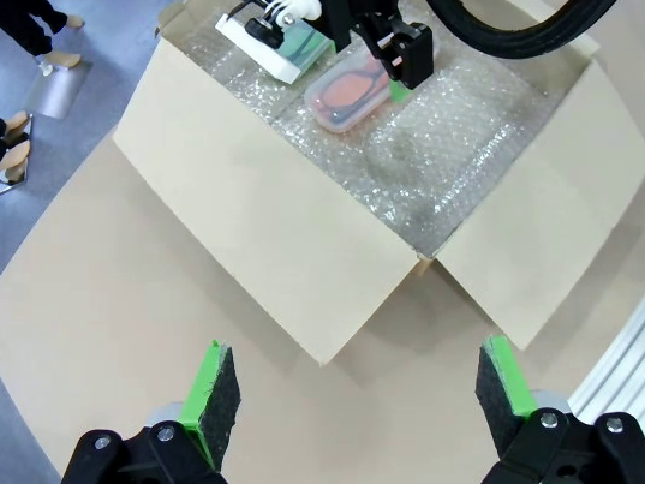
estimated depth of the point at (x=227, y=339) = 0.43 m
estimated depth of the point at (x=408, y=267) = 0.32 m
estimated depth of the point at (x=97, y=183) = 0.49 m
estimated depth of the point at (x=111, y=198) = 0.49 m
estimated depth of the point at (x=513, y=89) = 0.42 m
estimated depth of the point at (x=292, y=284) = 0.36 m
